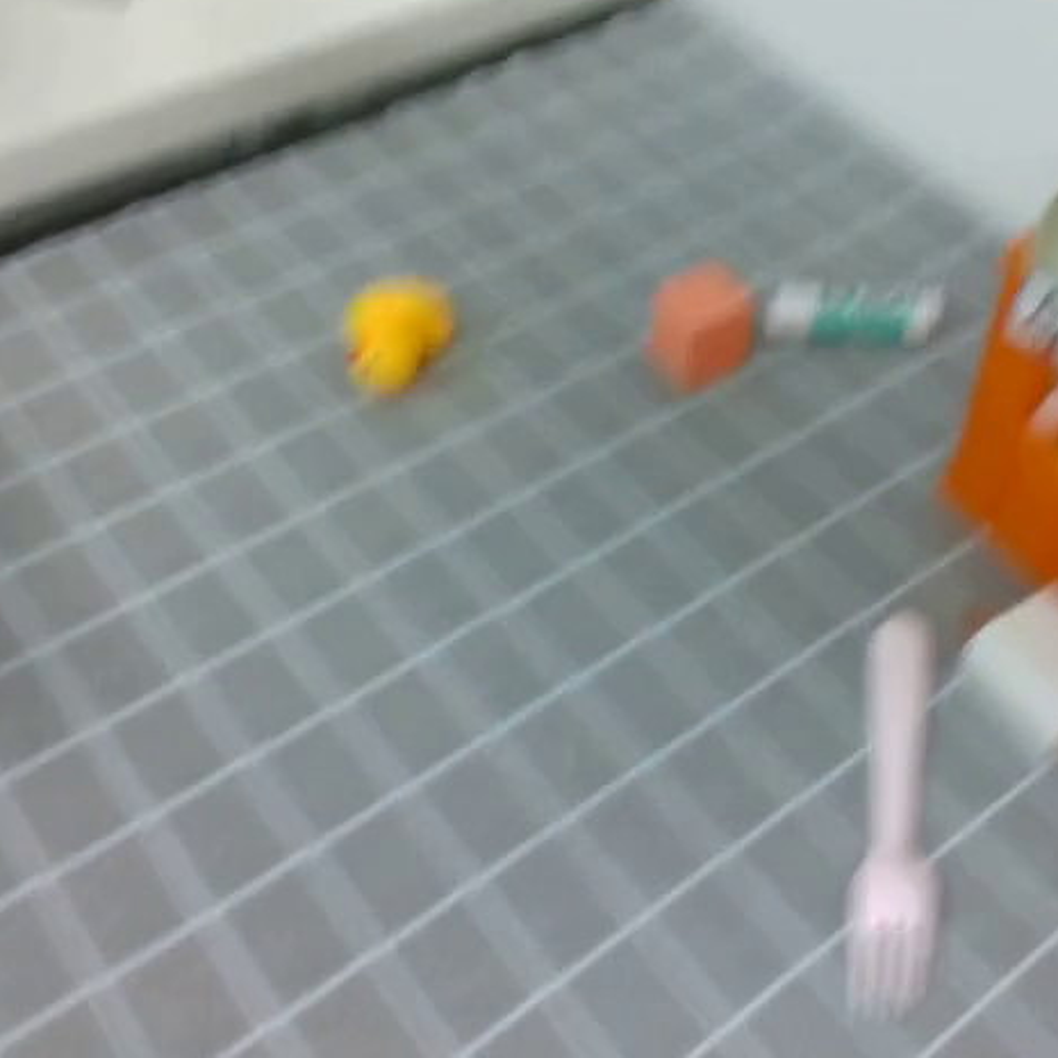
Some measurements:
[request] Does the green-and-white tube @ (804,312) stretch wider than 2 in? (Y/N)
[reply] N
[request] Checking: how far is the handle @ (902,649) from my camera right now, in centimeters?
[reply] 56.8 cm
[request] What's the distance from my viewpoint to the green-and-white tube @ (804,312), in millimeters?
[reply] 691 mm
